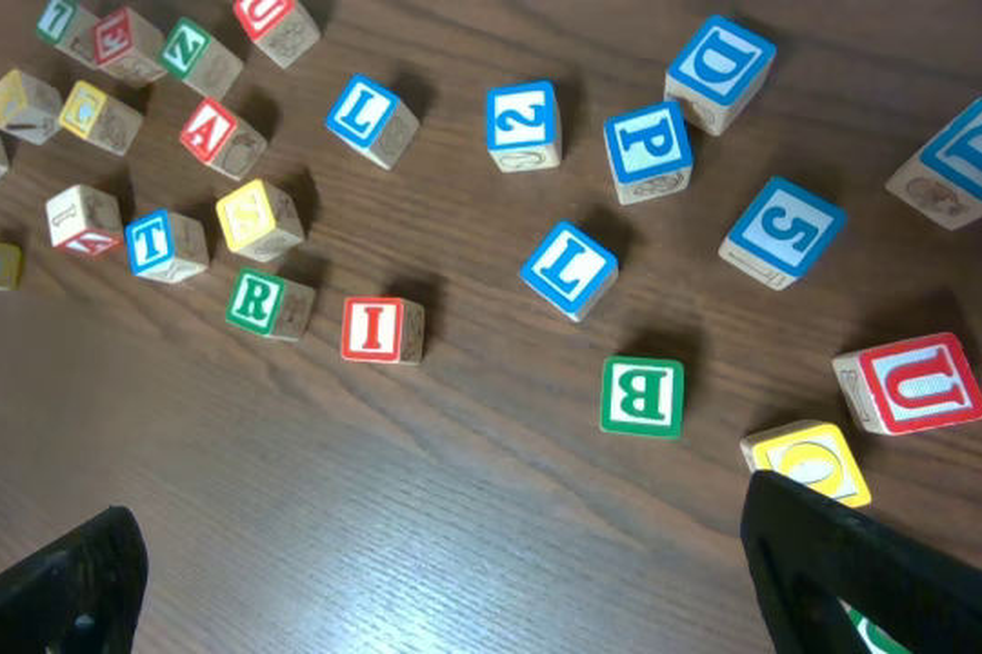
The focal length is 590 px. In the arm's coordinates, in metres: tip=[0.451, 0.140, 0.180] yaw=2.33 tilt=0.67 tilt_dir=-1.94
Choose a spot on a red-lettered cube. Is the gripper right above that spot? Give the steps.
Red-lettered cube: at (908, 380)
Spot straight below the gripper: (556, 465)
Gap right in the image ≈ 0.126 m
Gap up in the image ≈ 0.034 m
Image right, in the arm's axes = (cos(yaw), sin(yaw)) = (cos(2.33), sin(2.33)) = (-0.688, 0.725)
Image up, in the arm's axes = (-sin(yaw), cos(yaw)) = (-0.725, -0.688)
Move = gap right · image right + gap up · image up = 0.126 · (-0.688, 0.725) + 0.034 · (-0.725, -0.688) = (-0.111, 0.068) m
New position = tip + move = (0.451, 0.140) + (-0.111, 0.068) = (0.340, 0.208) m
Distance to move = √((-0.111)² + 0.068²) = 0.130 m
Lined up (within 0.02 m)? 0.130 ≥ 0.02, so no
